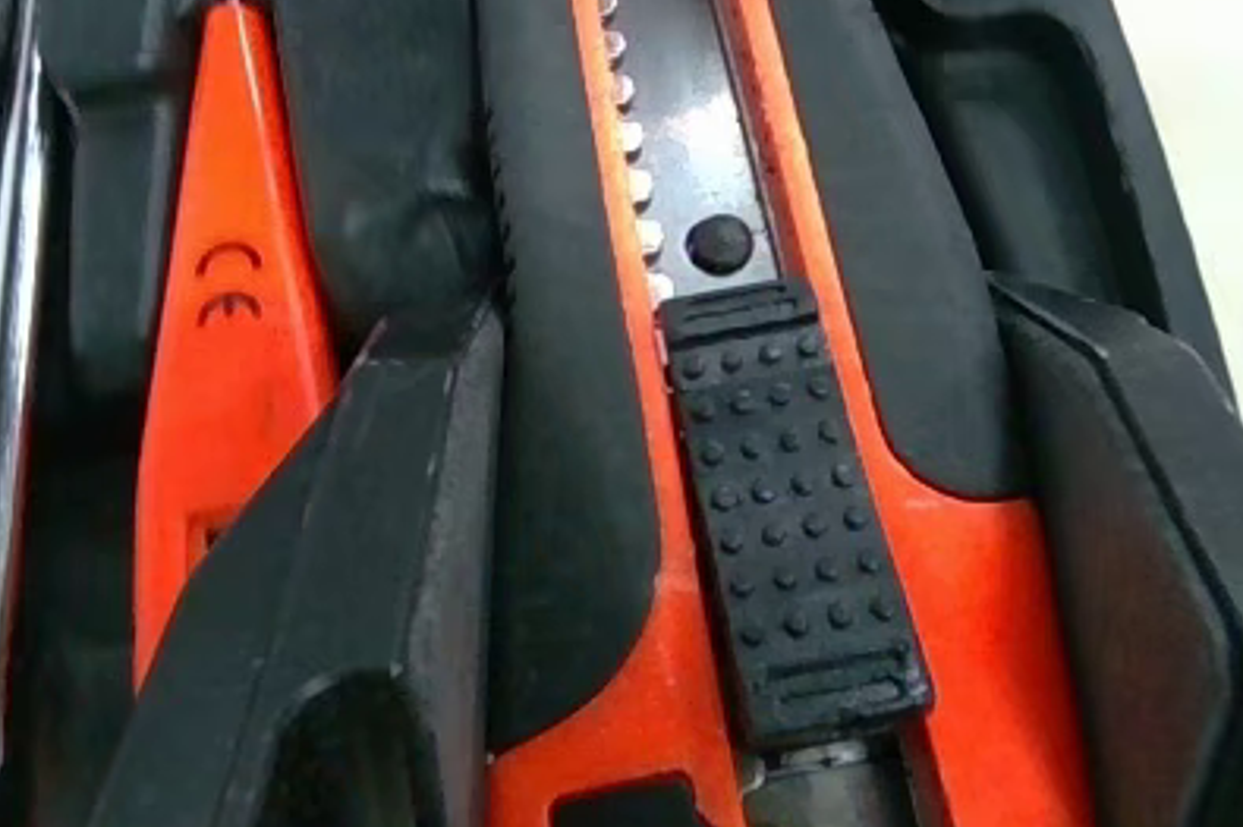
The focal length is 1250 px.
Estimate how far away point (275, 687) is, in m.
0.061
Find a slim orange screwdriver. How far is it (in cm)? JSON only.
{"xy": [247, 369], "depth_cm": 9.7}
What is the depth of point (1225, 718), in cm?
6.2
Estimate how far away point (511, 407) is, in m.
0.095
